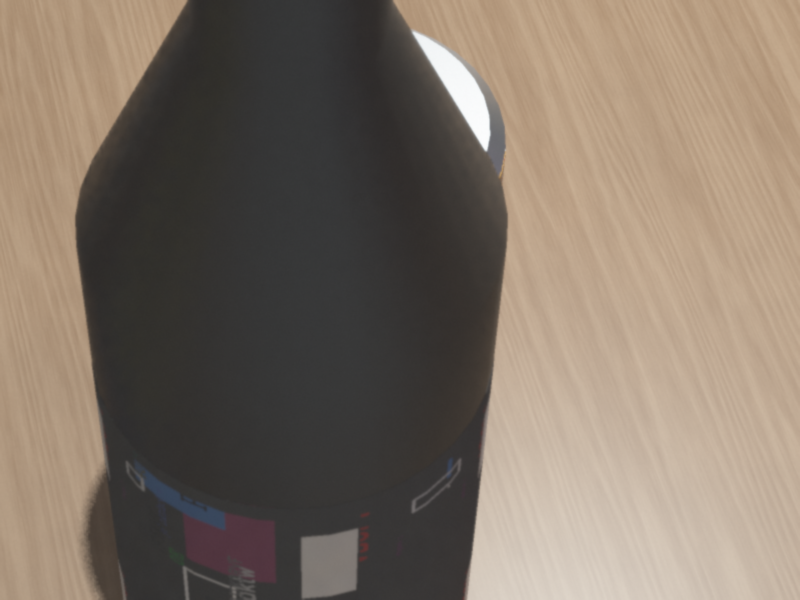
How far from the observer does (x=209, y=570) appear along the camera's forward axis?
1.387 feet

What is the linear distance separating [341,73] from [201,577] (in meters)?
0.124

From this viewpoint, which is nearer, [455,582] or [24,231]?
[455,582]

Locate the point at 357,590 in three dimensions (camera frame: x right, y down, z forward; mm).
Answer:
(-8, 55, 427)

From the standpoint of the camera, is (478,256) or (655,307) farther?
(655,307)

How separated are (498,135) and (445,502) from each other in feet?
0.379

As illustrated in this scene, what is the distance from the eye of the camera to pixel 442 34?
0.675 metres

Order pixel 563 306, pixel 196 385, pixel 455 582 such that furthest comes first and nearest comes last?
1. pixel 563 306
2. pixel 455 582
3. pixel 196 385

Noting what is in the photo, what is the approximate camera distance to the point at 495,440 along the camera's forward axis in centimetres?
58.8

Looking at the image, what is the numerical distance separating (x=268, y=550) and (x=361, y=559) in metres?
0.019

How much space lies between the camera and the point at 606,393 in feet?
1.963

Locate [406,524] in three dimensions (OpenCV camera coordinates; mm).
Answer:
(1, 42, 416)

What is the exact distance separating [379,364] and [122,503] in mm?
84

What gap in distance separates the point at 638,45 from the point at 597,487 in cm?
15.8

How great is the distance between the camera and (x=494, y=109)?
1.686ft

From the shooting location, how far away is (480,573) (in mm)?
564

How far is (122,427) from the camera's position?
40.6 centimetres

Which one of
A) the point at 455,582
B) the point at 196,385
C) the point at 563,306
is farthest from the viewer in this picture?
the point at 563,306

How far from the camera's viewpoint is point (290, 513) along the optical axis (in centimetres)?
40.0

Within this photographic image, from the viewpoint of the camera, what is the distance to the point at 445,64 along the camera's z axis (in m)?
0.519

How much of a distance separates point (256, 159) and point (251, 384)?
0.136 feet

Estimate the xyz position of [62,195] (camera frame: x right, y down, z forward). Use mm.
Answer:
(-96, -30, 633)

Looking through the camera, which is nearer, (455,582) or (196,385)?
(196,385)
